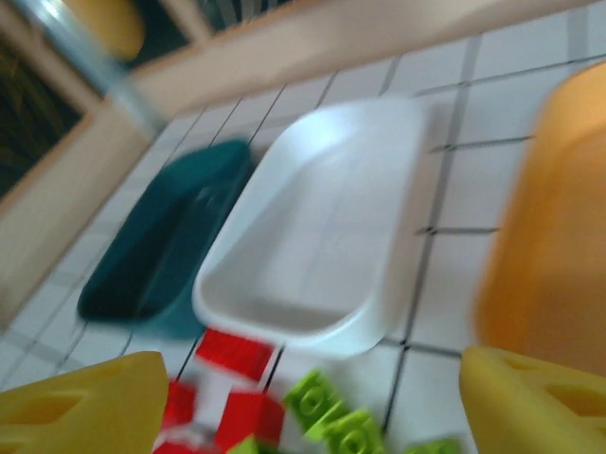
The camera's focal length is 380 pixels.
Where would you grab the orange tray located at (x=542, y=298), its left or right side, to pull it out toward the nearest side edge of the image? right
Suppose the planner mirrors the frame horizontally. Which side, left or right, holds the orange tray located at (x=542, y=298)? left
Would the claim 'the red lego located at (x=253, y=413) sits to the left of the lime-green lego located at (x=354, y=434) from the camera's view' be accurate? yes
If the red lego located at (x=253, y=413) were pushed straight away from the lime-green lego located at (x=354, y=434), which way would it move from the camera's view, left or right? left
